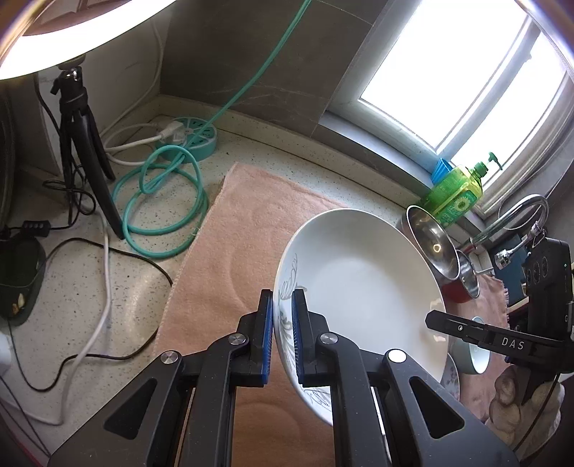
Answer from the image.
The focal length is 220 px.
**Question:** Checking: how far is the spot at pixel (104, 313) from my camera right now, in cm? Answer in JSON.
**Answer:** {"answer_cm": 16.8}

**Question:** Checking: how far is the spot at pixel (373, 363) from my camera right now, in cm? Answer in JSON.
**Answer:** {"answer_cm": 6.7}

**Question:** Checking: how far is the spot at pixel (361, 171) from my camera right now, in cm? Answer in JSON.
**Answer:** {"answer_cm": 45.7}

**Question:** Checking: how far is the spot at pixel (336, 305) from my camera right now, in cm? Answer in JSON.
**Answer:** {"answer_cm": 15.8}

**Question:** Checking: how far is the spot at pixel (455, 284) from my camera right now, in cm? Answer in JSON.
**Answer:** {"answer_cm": 31.0}

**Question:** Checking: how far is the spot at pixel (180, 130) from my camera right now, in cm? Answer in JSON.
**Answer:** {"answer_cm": 29.6}

